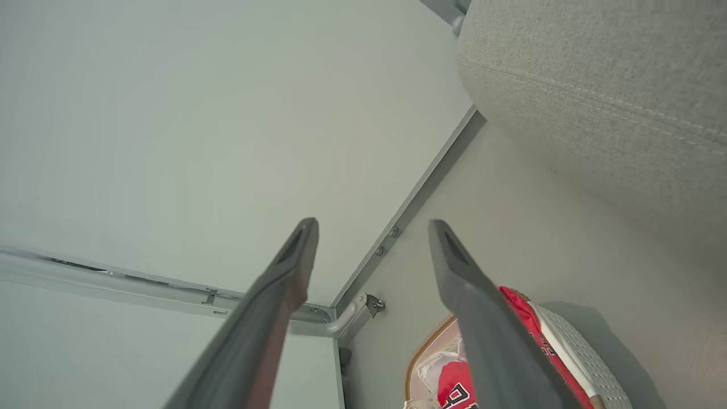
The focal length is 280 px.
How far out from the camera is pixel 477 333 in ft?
0.223

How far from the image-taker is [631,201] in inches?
8.31

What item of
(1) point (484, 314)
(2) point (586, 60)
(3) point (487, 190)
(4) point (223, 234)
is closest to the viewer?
(1) point (484, 314)

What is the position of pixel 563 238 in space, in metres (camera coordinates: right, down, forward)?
(0.343, 0.060, 0.471)

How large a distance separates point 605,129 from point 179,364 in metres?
0.874

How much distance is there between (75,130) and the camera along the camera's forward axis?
55.9 cm

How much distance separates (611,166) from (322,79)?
0.537m

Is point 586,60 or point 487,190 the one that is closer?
point 586,60

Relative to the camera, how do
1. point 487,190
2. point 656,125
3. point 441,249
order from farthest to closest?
point 487,190 > point 656,125 > point 441,249

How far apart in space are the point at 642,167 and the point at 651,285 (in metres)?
0.304

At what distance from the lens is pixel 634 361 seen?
1.127 feet

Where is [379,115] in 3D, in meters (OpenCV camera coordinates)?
(0.039, -0.211, 0.661)

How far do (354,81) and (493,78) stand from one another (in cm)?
38.0

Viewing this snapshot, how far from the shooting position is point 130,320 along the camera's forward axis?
2.209 ft

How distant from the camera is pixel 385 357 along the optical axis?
2.568ft

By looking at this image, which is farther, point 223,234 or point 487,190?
point 223,234

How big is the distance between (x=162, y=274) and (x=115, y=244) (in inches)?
5.91

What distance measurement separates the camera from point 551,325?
0.309m

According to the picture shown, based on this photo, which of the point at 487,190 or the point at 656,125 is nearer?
the point at 656,125

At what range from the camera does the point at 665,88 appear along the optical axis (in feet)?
0.469

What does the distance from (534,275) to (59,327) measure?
101.2cm

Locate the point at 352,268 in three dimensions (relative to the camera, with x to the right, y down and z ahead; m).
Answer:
(-0.033, 0.219, 0.937)

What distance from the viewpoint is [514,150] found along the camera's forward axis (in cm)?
61.6
